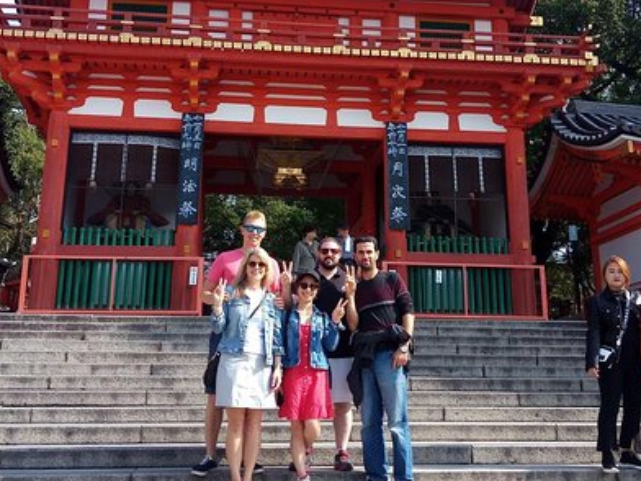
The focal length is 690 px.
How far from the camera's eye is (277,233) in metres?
28.6

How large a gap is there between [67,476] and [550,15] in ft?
70.4

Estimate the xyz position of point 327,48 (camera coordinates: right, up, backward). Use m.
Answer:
(0.13, 3.44, -12.26)

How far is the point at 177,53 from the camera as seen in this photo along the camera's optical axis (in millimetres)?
12044

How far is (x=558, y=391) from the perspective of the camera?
24.6ft

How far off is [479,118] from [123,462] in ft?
32.9

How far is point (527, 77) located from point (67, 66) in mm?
8318

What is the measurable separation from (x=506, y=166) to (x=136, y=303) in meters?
7.24

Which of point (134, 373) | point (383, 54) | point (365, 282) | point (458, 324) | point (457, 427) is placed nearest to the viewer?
point (365, 282)

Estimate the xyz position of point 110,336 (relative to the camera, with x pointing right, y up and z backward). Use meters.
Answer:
(-2.66, -1.20, -8.92)

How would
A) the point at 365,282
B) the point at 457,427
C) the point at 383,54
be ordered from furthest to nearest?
the point at 383,54
the point at 457,427
the point at 365,282

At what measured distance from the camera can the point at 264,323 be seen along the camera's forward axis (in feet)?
15.7

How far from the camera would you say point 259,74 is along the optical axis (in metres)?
12.8

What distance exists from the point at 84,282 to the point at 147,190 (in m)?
2.31

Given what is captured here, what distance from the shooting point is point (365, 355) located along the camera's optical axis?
498 cm

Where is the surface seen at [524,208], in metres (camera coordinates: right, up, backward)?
(3.80, 0.60, -12.88)

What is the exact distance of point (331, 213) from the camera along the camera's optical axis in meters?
25.3

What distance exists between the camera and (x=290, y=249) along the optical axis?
92.1 feet

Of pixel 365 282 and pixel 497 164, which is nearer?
pixel 365 282

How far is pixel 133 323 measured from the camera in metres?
9.38

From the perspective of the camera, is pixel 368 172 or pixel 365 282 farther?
pixel 368 172

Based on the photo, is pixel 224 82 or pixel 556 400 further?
pixel 224 82

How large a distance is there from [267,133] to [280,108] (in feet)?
1.85
